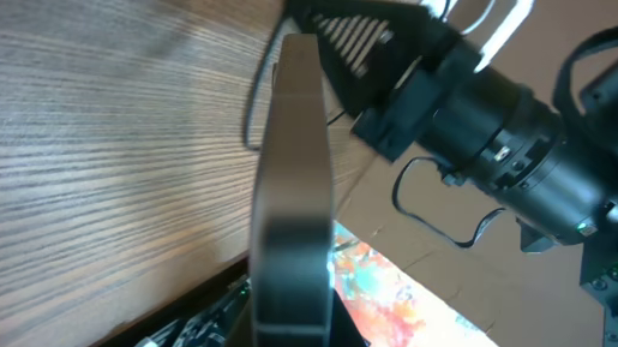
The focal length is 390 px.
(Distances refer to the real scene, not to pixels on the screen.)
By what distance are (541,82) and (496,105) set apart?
2.333ft

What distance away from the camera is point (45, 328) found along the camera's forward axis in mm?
243

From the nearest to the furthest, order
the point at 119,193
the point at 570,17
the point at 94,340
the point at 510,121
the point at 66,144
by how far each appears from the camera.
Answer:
the point at 66,144 → the point at 510,121 → the point at 119,193 → the point at 94,340 → the point at 570,17

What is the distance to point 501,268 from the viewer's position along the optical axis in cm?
84.9

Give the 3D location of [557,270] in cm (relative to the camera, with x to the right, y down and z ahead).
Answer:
(50.4, 19.8, 80.7)

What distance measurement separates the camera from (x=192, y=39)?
18.6 centimetres

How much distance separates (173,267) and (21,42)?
266mm

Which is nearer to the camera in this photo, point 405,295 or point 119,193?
point 119,193

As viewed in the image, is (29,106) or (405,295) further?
(405,295)

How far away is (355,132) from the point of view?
0.647 ft

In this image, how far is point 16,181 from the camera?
15.4cm

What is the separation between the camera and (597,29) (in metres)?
0.74

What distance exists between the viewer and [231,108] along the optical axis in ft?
0.84

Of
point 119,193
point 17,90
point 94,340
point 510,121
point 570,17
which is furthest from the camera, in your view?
point 570,17

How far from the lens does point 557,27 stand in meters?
0.76

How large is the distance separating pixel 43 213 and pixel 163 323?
24.5cm

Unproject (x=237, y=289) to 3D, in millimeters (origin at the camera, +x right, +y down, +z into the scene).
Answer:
(-90, 144, 480)

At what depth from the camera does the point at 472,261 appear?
2.856 feet

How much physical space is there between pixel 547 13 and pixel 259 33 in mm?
762

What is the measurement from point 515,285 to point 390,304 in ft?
5.60

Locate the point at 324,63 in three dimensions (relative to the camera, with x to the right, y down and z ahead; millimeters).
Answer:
(9, -63, 221)

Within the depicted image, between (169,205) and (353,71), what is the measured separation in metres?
0.16

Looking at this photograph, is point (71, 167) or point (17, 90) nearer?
point (17, 90)
